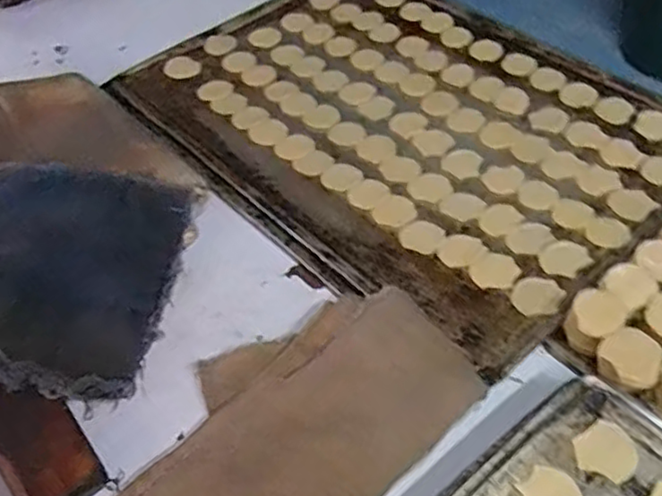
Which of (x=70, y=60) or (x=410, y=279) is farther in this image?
(x=70, y=60)

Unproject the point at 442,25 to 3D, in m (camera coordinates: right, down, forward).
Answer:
(0.114, -0.226, 0.683)

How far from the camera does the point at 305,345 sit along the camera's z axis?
1.363 feet

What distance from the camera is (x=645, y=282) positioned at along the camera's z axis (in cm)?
42.8

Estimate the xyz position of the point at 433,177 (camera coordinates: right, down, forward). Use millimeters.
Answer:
(82, -57, 540)

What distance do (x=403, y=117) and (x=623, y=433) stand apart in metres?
0.329

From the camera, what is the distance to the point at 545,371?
425 millimetres

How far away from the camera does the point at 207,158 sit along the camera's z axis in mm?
548

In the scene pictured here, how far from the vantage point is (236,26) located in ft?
2.282

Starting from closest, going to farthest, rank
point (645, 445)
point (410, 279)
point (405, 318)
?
1. point (645, 445)
2. point (405, 318)
3. point (410, 279)

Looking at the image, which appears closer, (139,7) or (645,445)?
(645,445)

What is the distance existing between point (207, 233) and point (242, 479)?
206 millimetres

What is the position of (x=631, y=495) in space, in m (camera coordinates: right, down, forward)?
(0.153, 0.126, 0.337)

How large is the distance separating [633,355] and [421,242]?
0.539 ft

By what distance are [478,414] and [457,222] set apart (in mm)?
157

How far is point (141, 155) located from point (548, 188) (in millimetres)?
325

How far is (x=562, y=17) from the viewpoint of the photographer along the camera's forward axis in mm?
2192

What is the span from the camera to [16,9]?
2.368 ft

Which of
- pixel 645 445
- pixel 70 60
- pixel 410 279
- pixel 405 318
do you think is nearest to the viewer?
pixel 645 445

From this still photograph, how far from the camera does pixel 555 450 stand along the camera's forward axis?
1.156ft

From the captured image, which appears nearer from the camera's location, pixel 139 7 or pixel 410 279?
pixel 410 279

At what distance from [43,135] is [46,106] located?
3.7 cm

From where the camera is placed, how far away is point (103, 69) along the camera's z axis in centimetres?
70.7
